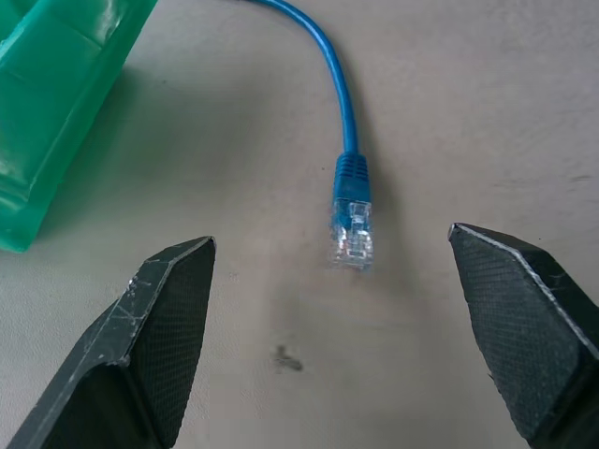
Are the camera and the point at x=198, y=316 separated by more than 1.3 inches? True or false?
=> True
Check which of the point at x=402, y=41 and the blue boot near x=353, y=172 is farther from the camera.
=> The point at x=402, y=41
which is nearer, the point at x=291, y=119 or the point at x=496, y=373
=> The point at x=496, y=373
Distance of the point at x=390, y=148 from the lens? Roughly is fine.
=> About 6 inches
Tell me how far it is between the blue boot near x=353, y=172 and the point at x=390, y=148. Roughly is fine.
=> About 1 inch
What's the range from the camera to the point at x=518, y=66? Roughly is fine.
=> About 6 inches
